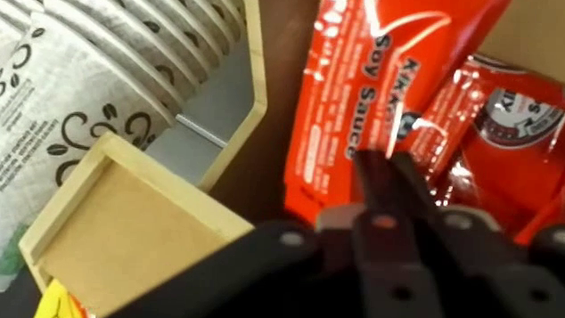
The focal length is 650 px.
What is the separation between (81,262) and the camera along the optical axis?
0.211 metres

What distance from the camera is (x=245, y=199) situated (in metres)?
0.287

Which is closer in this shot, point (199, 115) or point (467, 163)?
point (467, 163)

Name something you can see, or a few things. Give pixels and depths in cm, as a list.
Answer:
- orange-red soy sauce sachet (364, 59): 16.2 cm

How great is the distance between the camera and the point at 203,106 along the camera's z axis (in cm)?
49.4

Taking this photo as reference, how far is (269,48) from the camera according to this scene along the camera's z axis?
263 mm

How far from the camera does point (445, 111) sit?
8.82 inches

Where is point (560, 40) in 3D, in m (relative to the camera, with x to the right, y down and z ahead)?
(0.080, -0.034, 0.190)

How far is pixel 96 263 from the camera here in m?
0.210

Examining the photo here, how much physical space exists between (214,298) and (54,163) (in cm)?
20.3

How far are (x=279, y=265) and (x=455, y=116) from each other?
0.128 meters

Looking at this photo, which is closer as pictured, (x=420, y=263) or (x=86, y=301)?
(x=420, y=263)

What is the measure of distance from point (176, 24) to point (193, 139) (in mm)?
200

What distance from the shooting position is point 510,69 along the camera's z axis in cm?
20.3

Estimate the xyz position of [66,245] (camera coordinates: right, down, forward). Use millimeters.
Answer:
(-72, 29, 217)

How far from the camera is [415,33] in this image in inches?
6.02

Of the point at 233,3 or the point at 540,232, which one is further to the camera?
the point at 233,3

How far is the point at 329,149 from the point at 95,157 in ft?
0.299
